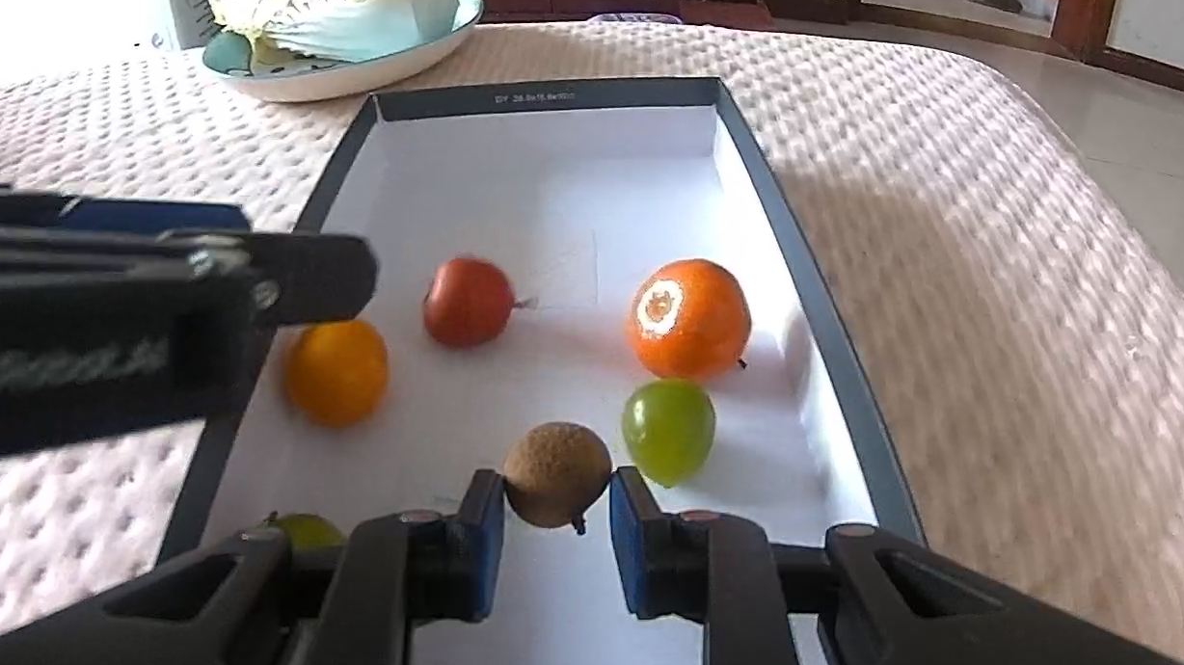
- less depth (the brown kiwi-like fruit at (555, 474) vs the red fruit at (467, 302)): The brown kiwi-like fruit.
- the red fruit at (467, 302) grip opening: 2.8 centimetres.
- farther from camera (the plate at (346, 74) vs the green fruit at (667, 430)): The plate.
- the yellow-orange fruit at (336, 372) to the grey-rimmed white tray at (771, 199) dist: 16.5 centimetres.
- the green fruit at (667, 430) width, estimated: 2.6 centimetres.
